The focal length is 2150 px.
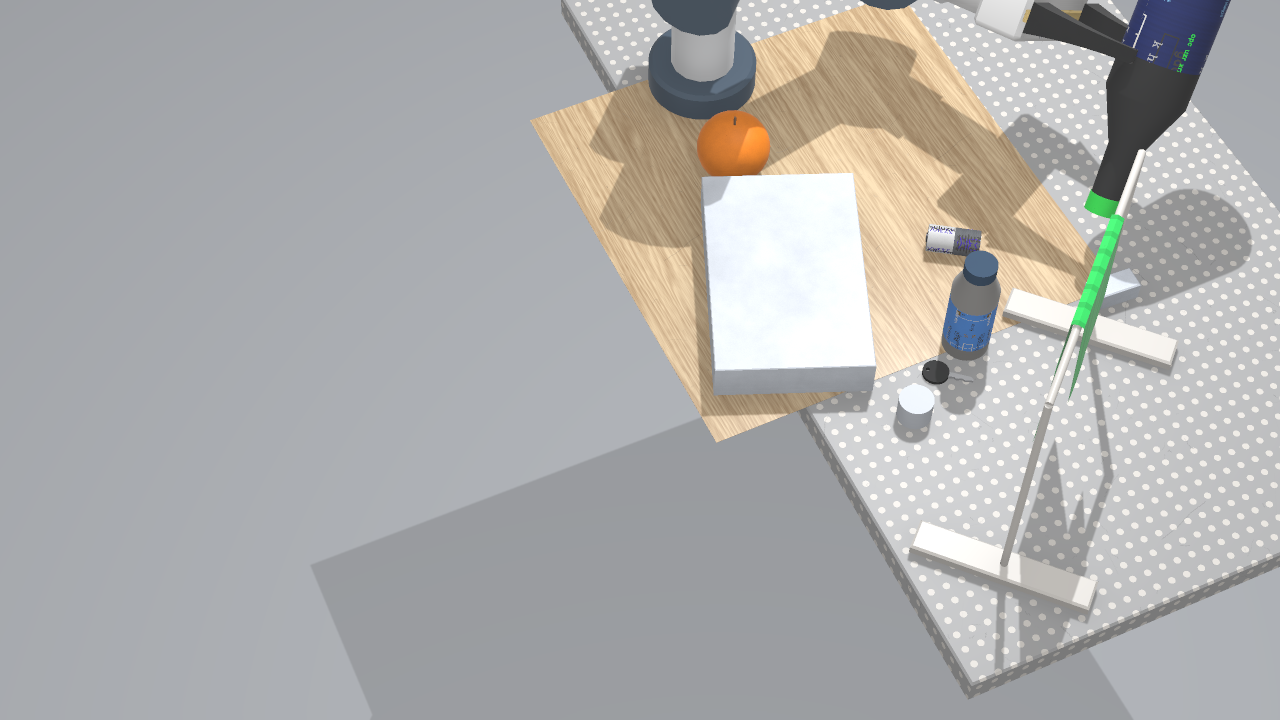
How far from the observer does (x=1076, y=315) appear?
1.694 meters

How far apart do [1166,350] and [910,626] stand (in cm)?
99.0

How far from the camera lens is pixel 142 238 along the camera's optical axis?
3.270 m

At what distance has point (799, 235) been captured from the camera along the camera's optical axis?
2020mm

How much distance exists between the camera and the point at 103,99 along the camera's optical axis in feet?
11.259

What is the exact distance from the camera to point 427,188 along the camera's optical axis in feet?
10.918

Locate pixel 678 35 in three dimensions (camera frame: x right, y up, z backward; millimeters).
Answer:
(38, 317, -2103)

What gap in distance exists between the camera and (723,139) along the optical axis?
2.061 metres

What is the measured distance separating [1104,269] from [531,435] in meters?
1.456

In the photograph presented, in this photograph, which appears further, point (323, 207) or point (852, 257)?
point (323, 207)

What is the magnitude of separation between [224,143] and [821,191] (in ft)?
5.166

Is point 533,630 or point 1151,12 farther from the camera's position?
point 533,630

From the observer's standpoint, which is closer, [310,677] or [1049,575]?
[1049,575]

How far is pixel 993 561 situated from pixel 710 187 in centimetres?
46.0

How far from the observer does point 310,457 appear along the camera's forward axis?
9.988 feet

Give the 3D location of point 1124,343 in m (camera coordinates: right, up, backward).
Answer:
(0.447, 0.015, -1.985)

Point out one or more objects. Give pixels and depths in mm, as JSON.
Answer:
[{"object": "box", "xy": [786, 285], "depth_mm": 1986}]

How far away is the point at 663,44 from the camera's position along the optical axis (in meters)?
2.168
